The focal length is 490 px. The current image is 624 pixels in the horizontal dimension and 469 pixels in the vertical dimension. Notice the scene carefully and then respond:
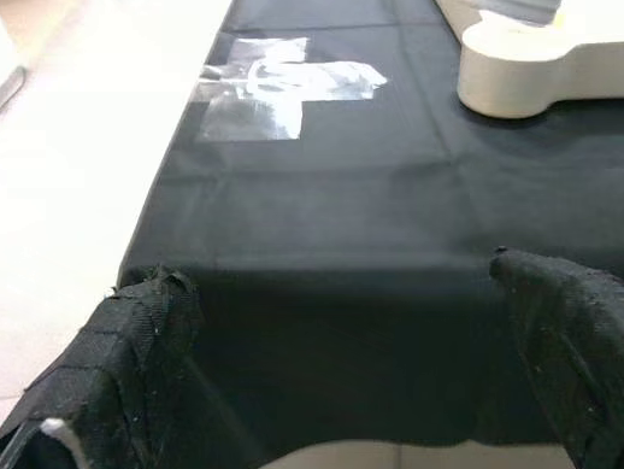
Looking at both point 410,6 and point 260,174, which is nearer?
point 260,174

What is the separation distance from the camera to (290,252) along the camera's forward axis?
0.231 meters

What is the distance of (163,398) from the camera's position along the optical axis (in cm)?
8.3

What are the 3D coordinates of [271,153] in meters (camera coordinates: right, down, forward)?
(-0.024, -0.047, 0.292)

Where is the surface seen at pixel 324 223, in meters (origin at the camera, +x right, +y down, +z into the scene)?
(0.007, -0.005, 0.243)

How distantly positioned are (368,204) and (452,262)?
0.053m

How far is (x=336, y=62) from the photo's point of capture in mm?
377

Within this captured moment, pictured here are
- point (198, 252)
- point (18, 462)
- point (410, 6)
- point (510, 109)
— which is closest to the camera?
point (18, 462)

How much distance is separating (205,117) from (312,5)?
0.714ft

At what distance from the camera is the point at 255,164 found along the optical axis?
0.936ft

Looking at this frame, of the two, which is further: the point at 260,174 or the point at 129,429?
the point at 260,174

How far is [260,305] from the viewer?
0.757 feet

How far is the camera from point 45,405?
6.1 cm

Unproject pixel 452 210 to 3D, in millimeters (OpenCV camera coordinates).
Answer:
(70, -12, 243)

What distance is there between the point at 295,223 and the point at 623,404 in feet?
0.618

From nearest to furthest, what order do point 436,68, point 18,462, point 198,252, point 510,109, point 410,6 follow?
point 18,462, point 198,252, point 510,109, point 436,68, point 410,6

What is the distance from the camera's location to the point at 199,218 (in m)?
0.250

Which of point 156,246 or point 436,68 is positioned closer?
point 156,246

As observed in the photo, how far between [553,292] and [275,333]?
169 millimetres

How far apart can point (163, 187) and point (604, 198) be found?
23.0 centimetres

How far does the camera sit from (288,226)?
0.243 metres

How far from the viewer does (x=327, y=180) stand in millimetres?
270

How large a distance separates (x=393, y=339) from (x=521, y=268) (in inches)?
5.69
